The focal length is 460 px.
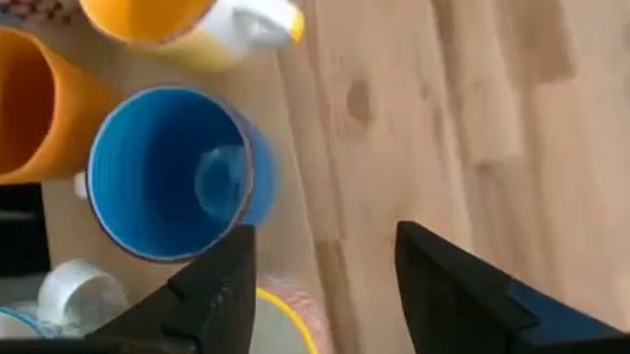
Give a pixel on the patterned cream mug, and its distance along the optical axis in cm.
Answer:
(290,340), 20.4 cm

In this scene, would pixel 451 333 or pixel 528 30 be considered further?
pixel 528 30

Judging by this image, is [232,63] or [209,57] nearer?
[209,57]

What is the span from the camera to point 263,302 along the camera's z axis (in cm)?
20.7

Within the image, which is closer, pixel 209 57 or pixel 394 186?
pixel 209 57

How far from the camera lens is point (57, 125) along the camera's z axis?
0.779 feet

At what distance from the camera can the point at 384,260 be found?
34.6 centimetres

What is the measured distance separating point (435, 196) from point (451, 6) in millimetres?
143

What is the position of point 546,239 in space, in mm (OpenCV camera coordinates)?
(160, 43, 331)

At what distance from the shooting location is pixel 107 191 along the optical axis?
229mm

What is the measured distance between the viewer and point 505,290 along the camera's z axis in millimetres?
74

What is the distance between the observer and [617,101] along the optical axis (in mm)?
330

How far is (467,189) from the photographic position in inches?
13.42

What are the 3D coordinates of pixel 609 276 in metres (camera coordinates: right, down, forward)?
(0.198, 0.067, 0.325)

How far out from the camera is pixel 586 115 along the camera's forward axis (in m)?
0.332

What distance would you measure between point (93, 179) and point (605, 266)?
328 mm

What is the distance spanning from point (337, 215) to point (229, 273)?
0.911 ft

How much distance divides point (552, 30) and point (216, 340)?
13.90 inches
